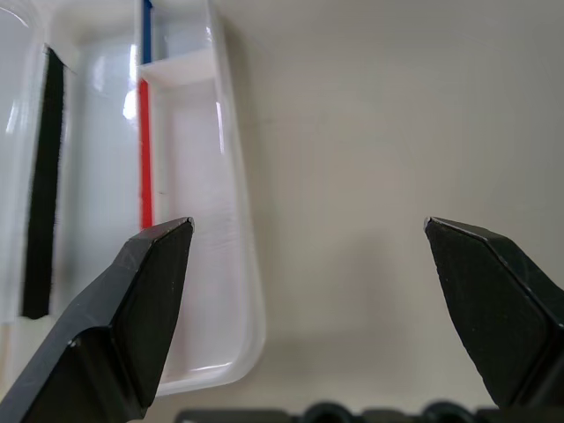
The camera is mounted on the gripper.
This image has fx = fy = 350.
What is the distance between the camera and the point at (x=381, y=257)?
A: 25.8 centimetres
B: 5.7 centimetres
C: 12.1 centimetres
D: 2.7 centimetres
C
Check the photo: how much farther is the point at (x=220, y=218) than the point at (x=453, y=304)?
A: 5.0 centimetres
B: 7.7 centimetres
A
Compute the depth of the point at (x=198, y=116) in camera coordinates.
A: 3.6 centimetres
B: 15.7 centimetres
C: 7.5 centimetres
B
